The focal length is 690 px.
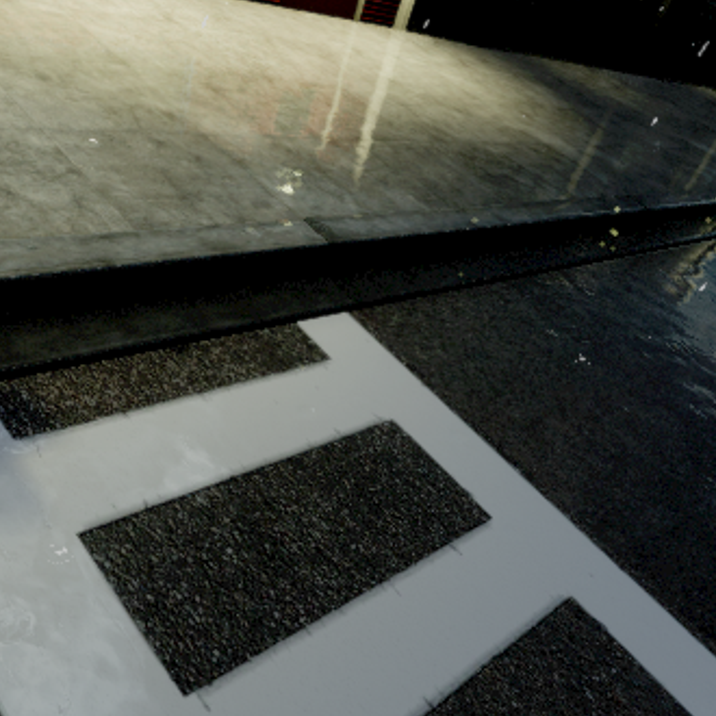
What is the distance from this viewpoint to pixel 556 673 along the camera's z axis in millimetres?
2944

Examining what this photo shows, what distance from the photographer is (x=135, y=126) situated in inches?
215

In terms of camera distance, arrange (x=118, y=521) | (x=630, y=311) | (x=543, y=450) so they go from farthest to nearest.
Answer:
(x=630, y=311) → (x=543, y=450) → (x=118, y=521)

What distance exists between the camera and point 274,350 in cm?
424

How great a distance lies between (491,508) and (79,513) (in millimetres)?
2071

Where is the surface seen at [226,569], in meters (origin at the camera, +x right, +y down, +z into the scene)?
(-0.55, 0.91, 2.88)

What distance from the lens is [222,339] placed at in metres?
4.17

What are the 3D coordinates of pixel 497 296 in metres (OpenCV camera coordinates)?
(1.18, -0.48, 5.84)

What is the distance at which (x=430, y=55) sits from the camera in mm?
10887

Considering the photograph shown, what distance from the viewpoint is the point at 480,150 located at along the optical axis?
7949 millimetres

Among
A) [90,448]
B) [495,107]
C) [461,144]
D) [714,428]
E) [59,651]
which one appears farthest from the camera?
[495,107]

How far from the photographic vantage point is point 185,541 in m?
2.93

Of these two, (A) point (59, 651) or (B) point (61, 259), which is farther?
(B) point (61, 259)

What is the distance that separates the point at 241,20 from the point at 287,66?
1298 millimetres

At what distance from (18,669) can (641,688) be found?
2626mm

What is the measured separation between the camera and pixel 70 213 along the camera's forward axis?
4.22 meters

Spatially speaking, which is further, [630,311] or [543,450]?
[630,311]

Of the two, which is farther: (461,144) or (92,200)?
(461,144)

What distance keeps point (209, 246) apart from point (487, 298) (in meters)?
2.39

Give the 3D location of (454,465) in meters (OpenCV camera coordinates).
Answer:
(0.56, 0.63, 3.90)

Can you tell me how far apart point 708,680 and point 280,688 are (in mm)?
2157

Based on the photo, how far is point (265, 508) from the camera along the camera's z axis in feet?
10.6

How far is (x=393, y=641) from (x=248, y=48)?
6.95 meters
